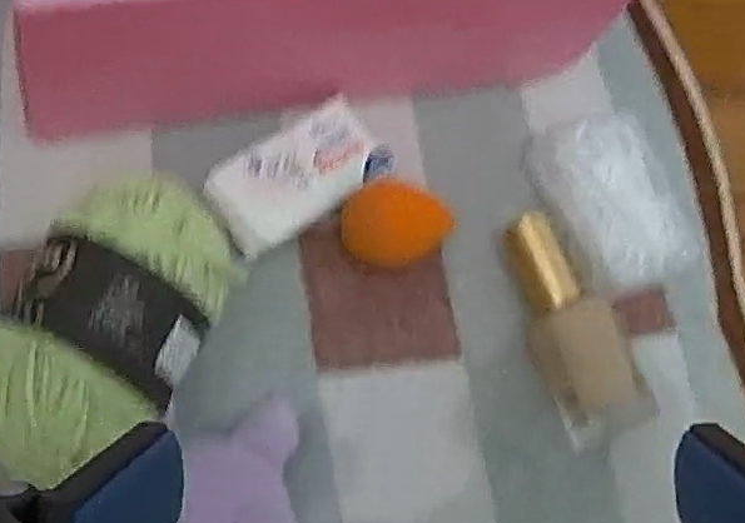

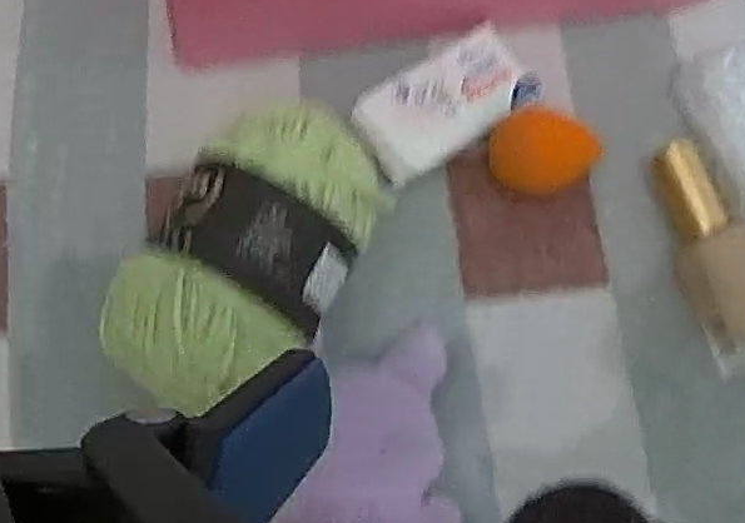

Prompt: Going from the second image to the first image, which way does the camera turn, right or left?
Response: Right

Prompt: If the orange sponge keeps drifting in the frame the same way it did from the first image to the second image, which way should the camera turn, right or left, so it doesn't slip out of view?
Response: Right

